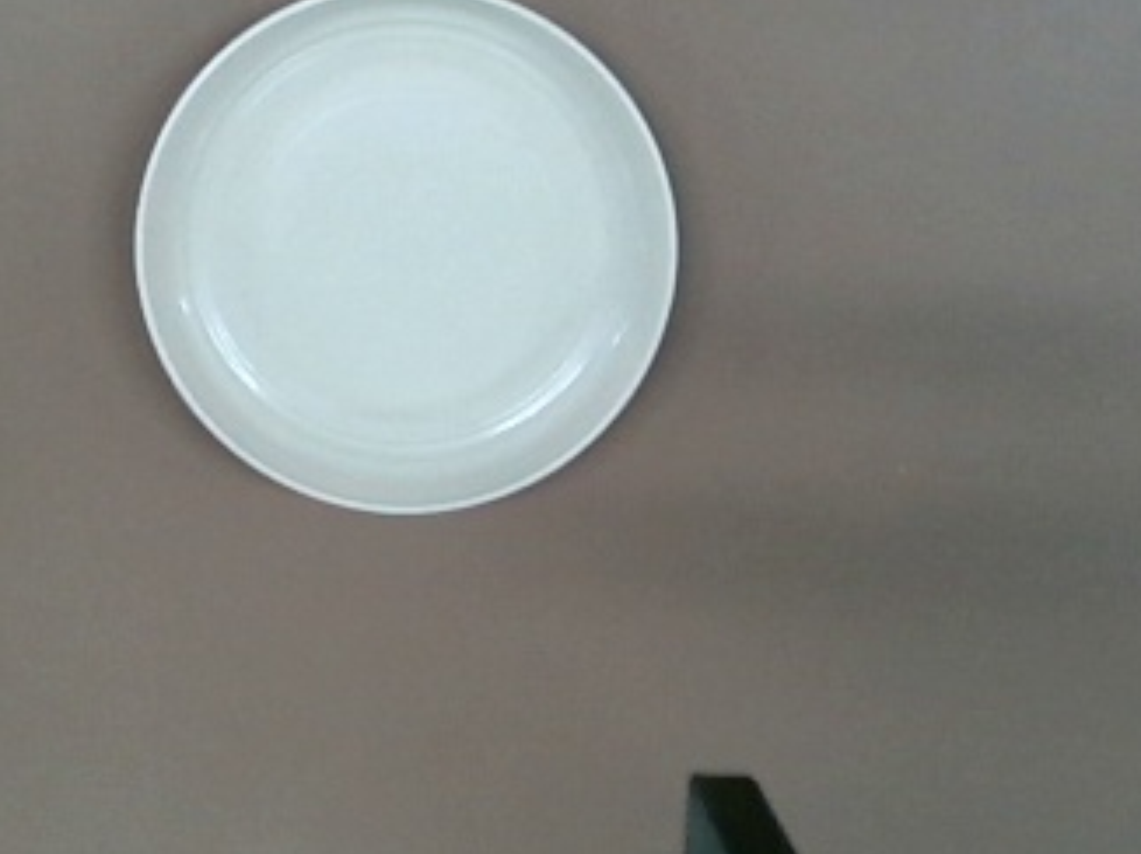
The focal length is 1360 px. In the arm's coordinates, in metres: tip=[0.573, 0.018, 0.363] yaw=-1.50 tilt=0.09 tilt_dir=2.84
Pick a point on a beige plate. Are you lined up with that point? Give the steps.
Beige plate: pixel (411, 243)
Where the gripper would land: (383, 277)
Error right in the image ≈ 0.010 m
Error up in the image ≈ 0.013 m
Image right, in the arm's axes = (cos(yaw), sin(yaw)) = (cos(-1.50), sin(-1.50)) = (0.071, -0.997)
Image up, in the arm's axes = (-sin(yaw), cos(yaw)) = (0.997, 0.071)
Move = error right × image right + error up × image up = 0.010 × (0.071, -0.997) + 0.013 × (0.997, 0.071) = (0.014, -0.009) m
Goal = tip + move = (0.573, 0.018) + (0.014, -0.009) = (0.587, 0.009) m
Length of the move = √(0.014² + (-0.009)²) = 0.017 m
Lined up (within 0.02 m)? 0.017 < 0.02, so yes
